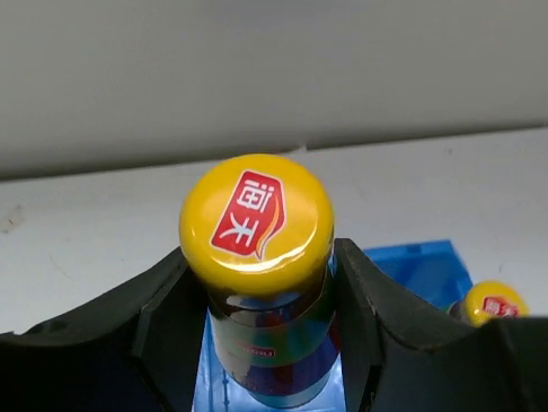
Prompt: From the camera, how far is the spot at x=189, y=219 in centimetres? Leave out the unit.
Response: 10.4

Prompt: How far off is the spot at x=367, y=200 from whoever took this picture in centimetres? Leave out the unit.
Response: 49.6

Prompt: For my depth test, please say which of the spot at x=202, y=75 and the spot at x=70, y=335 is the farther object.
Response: spot at x=202, y=75

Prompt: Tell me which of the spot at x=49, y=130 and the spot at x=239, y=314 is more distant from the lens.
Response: spot at x=49, y=130

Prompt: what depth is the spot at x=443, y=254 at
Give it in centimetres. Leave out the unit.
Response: 34.0

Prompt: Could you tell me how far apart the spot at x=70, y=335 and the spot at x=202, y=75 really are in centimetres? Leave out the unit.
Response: 39.8

